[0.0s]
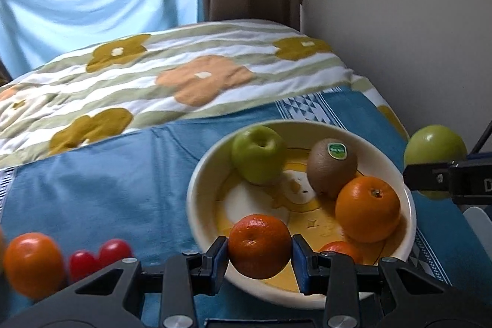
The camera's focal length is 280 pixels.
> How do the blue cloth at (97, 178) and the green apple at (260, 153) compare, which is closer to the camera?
green apple
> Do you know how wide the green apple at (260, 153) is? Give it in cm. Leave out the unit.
5.2
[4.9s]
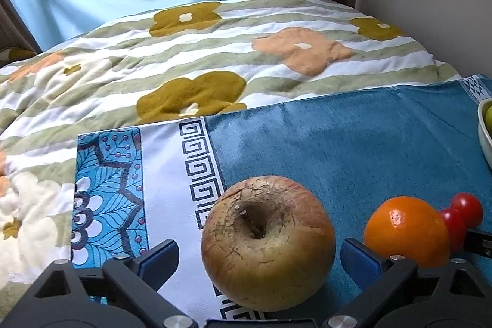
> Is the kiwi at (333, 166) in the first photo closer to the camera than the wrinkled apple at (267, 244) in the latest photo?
no
